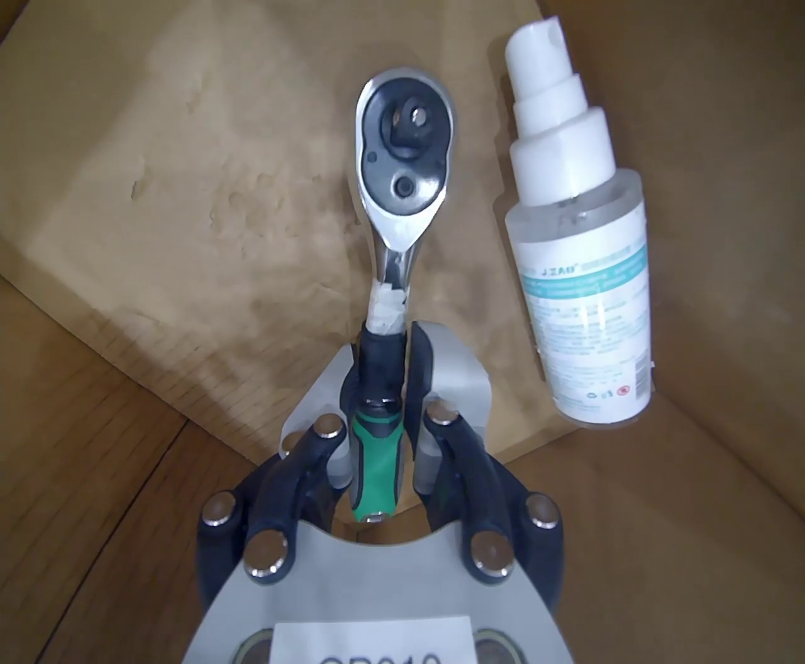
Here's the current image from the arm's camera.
**I want the one farther from the camera, the spray bottle or the white paper sticker located at (429, 639).
A) the white paper sticker
B) the spray bottle**
B

**Before I do anything, I need to know how wide the spray bottle is.
A) 8.0 centimetres
B) 1.9 centimetres
C) 3.9 centimetres
D) 16.2 centimetres**
C

**how far apart the green handle located at (375, 427) and the spray bottle located at (577, 224)
A) 9.5 centimetres
B) 15.6 centimetres**
A

